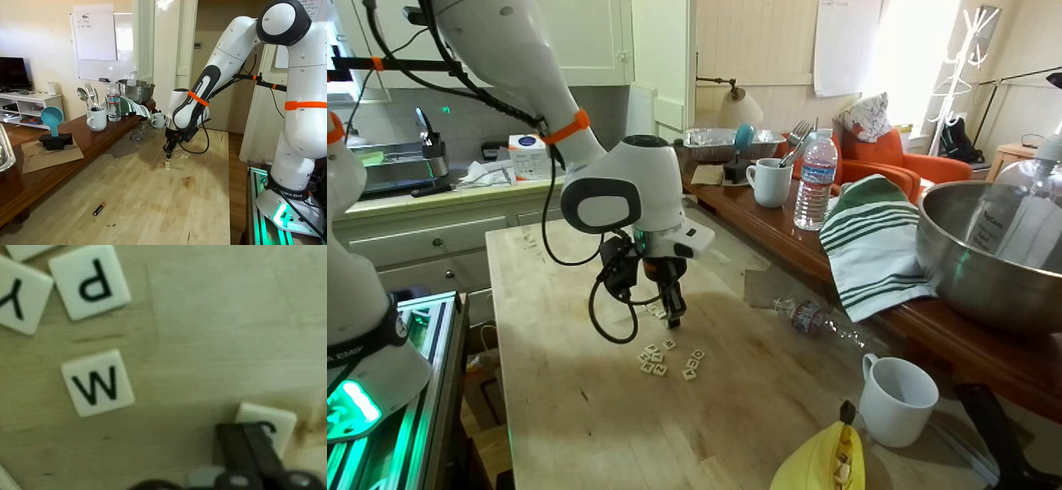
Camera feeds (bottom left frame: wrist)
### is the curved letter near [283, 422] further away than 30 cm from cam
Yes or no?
no

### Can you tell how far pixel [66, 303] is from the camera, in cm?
15.1 cm

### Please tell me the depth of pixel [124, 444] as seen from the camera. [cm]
17.5 cm

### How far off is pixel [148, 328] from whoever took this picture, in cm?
16.0 cm

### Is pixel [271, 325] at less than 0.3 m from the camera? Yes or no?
yes

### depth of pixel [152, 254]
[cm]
15.1 cm

